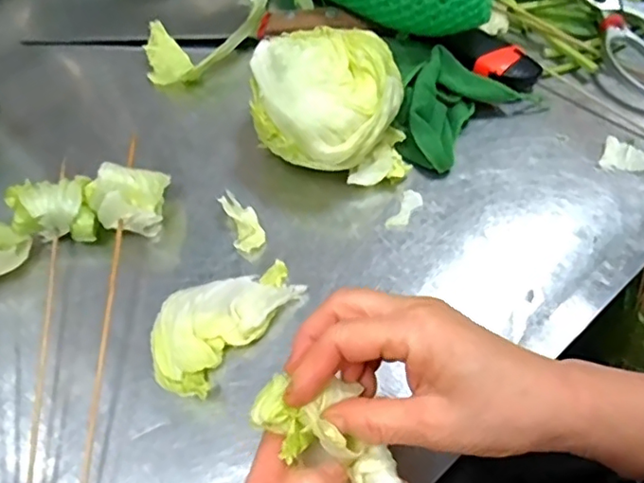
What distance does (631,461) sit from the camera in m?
0.258

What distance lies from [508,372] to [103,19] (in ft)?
1.712

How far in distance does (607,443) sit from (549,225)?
0.687ft

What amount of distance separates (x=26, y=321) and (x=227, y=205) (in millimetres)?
165

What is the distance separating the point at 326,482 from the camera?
0.802 feet

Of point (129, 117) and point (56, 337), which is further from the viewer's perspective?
point (129, 117)

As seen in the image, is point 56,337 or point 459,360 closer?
point 459,360

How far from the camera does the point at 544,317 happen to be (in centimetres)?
40.8

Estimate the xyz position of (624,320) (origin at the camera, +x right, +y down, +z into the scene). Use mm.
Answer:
(416, 109, 807)

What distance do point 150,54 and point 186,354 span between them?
0.291m

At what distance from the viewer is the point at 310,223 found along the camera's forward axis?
456 mm

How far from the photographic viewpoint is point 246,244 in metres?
0.440

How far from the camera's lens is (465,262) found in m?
0.425

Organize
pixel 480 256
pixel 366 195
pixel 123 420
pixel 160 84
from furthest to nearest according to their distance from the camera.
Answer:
1. pixel 160 84
2. pixel 366 195
3. pixel 480 256
4. pixel 123 420

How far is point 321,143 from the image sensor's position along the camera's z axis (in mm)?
418

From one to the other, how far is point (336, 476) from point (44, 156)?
39.8cm

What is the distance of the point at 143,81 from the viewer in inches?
20.62

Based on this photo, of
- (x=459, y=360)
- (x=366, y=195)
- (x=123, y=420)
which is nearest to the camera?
(x=459, y=360)

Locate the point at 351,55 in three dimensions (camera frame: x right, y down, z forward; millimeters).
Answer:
(22, -137, 433)

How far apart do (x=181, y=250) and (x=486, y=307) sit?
9.04 inches

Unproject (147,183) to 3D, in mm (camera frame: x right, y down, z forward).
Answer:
(-126, -42, 424)

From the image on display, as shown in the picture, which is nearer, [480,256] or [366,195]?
[480,256]

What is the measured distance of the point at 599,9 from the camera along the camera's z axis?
0.528m
